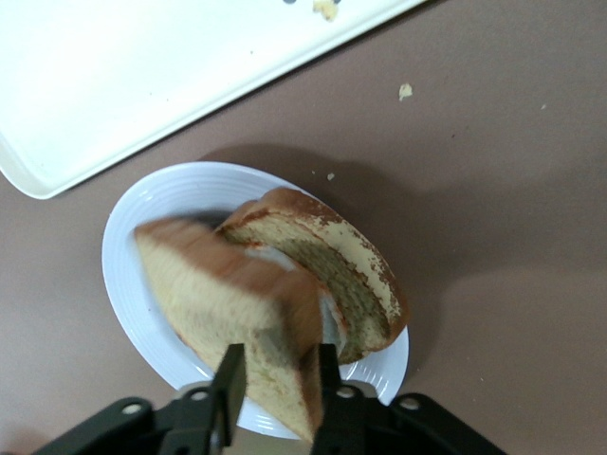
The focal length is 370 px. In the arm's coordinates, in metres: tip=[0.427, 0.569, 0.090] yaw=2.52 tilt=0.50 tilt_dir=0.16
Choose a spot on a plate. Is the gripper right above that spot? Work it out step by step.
Plate: pixel (188, 189)
Going straight down, the gripper lands at: (281, 362)
Error right in the image ~ -0.075 m
Error up in the image ~ 0.055 m
Image right, in the arm's axes = (cos(yaw), sin(yaw)) = (cos(2.52), sin(2.52)) = (-0.813, 0.582)
Image up, in the arm's axes = (-sin(yaw), cos(yaw)) = (-0.582, -0.813)
Move = error right * image right + error up * image up = -0.075 * (-0.813, 0.582) + 0.055 * (-0.582, -0.813) = (0.029, -0.088) m
Goal = tip + move = (0.427, 0.569) + (0.029, -0.088) = (0.456, 0.481) m
Distance to move = sqrt(0.029**2 + (-0.088)**2) = 0.093 m
Lined up (within 0.02 m)? 0.093 >= 0.02, so no
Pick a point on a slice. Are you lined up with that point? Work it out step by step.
Slice: pixel (220, 296)
Going straight down, the gripper lands at: (281, 362)
Error right in the image ~ -0.028 m
Error up in the image ~ 0.028 m
Image right, in the arm's axes = (cos(yaw), sin(yaw)) = (cos(2.52), sin(2.52)) = (-0.813, 0.582)
Image up, in the arm's axes = (-sin(yaw), cos(yaw)) = (-0.582, -0.813)
Move = error right * image right + error up * image up = -0.028 * (-0.813, 0.582) + 0.028 * (-0.582, -0.813) = (0.006, -0.039) m
Goal = tip + move = (0.427, 0.569) + (0.006, -0.039) = (0.433, 0.530) m
Distance to move = sqrt(0.006**2 + (-0.039)**2) = 0.039 m
Lined up (within 0.02 m)? 0.039 >= 0.02, so no
